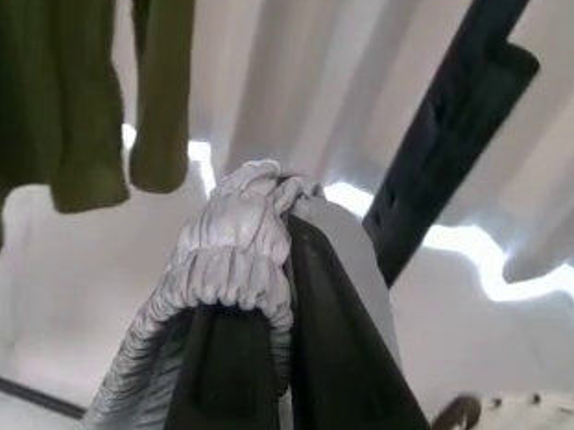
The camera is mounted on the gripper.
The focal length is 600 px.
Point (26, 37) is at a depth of 408 millimetres.
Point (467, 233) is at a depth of 1221 millimetres.
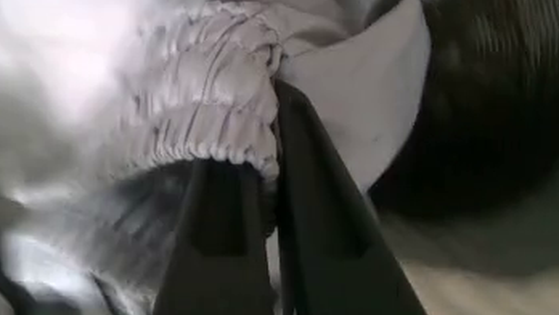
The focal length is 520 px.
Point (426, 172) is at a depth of 620 millimetres.
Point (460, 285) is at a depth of 300 millimetres.
